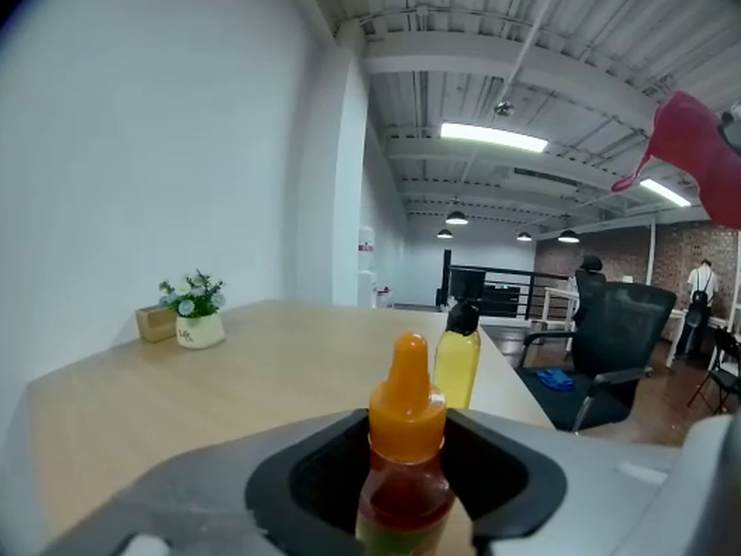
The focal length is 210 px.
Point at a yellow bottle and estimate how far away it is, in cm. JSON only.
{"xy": [456, 358], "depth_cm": 18.9}
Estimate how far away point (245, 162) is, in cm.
69.1
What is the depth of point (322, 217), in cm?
113.6
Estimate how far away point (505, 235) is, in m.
4.24
